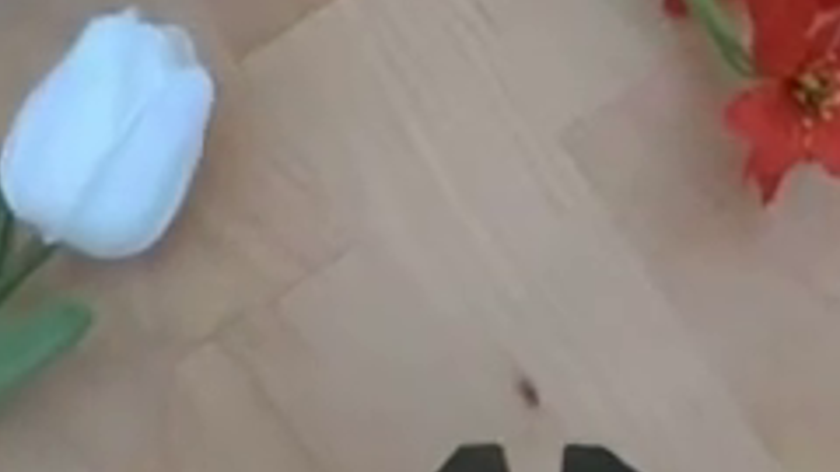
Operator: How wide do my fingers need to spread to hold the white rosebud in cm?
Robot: I'd say 3.3 centimetres.
